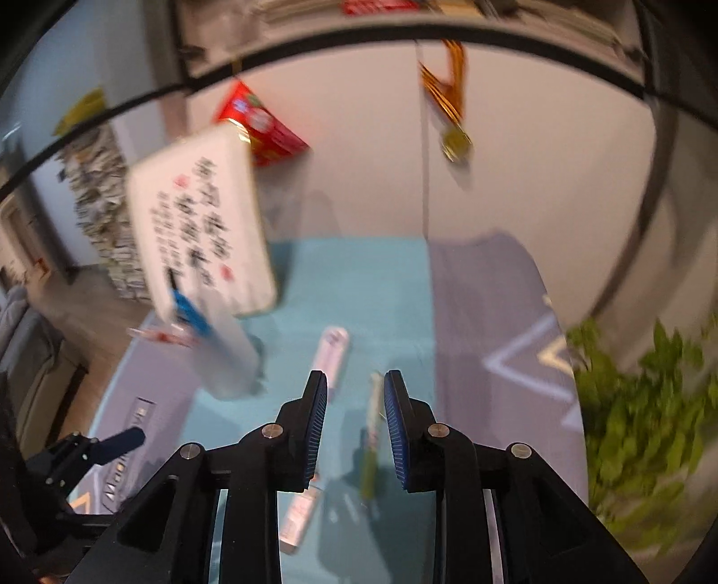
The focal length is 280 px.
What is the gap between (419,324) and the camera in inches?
11.69

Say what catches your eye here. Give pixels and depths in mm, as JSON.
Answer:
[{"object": "lilac tape", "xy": [330, 355], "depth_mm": 267}, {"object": "green pen", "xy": [370, 431], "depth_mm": 223}]

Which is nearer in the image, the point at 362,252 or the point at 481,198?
the point at 362,252

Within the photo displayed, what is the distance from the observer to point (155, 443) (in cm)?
22.2

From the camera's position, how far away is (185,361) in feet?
0.976

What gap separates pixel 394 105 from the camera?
40.0 cm

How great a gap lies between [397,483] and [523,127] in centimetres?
57.1

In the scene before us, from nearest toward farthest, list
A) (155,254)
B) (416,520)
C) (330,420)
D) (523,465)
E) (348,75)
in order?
(523,465)
(416,520)
(330,420)
(155,254)
(348,75)

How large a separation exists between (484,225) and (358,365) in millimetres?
451

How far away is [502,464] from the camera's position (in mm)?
64

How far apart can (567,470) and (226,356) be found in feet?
1.069

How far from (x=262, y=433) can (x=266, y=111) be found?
1.734 ft

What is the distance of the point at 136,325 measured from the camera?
3.723 ft

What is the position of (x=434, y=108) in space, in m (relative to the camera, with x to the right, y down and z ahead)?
(0.139, -0.355, 0.387)

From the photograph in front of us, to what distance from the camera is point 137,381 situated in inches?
11.03

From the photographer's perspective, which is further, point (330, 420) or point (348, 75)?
point (348, 75)

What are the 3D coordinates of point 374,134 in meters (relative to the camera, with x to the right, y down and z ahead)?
(0.033, -0.327, 0.451)

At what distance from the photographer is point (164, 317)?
0.330m
